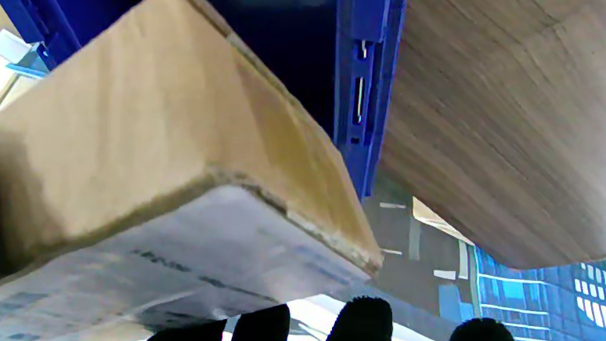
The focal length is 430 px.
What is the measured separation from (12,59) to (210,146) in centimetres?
33.6

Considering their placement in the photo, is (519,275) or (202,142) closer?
(202,142)

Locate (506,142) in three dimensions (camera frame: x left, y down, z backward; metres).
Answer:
(-0.186, -0.025, -0.456)

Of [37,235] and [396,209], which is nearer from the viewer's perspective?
[37,235]

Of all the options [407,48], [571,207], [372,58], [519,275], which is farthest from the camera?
[519,275]

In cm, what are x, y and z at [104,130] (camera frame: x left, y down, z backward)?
(3.6, -0.8, -7.4)

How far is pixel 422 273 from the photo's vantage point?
51.9cm

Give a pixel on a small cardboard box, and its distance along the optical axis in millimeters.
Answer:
(168, 148), 69 millimeters

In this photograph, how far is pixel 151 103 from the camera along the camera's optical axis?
7.3 centimetres

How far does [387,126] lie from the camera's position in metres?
0.46

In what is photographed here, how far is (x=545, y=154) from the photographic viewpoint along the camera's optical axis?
1.505 feet

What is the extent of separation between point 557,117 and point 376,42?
28.7 centimetres

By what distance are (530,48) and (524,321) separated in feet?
1.24

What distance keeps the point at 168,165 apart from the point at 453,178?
47.9 cm

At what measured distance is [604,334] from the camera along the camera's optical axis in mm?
672

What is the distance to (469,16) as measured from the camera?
1.177 feet

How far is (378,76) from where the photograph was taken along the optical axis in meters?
0.22

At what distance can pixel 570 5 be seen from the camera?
343 mm
